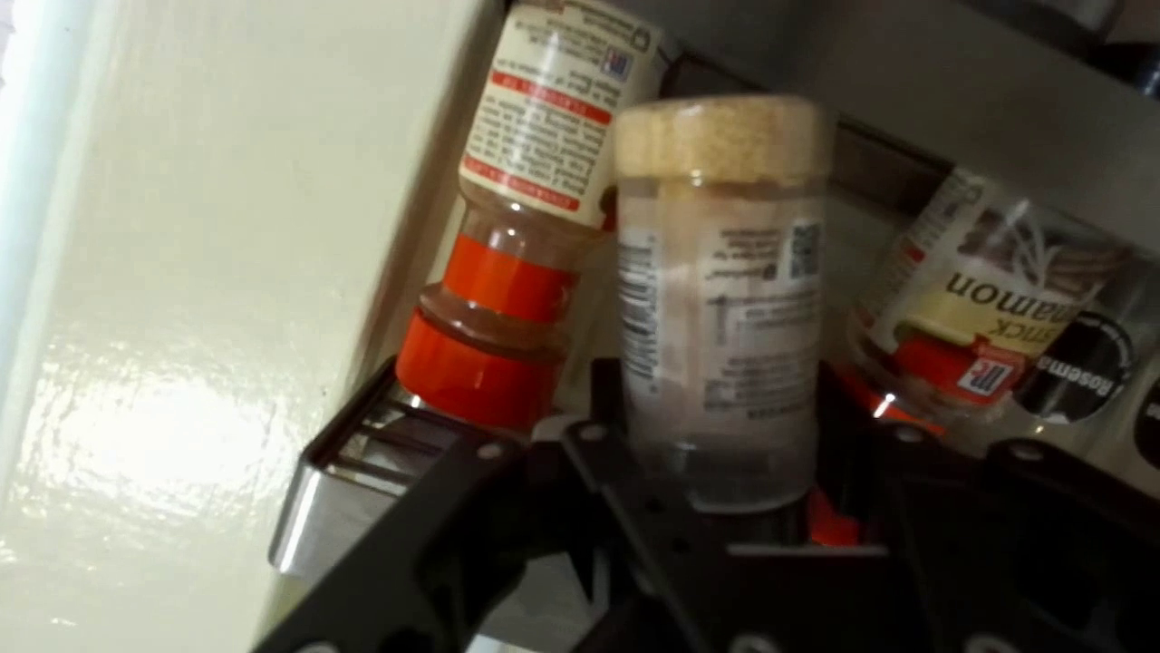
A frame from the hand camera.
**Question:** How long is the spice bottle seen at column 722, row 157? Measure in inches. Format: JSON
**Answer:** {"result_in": 3.1}

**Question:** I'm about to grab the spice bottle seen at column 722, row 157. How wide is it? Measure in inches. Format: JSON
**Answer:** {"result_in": 1.5}

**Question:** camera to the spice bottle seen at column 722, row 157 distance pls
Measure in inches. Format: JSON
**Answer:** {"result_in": 4.6}

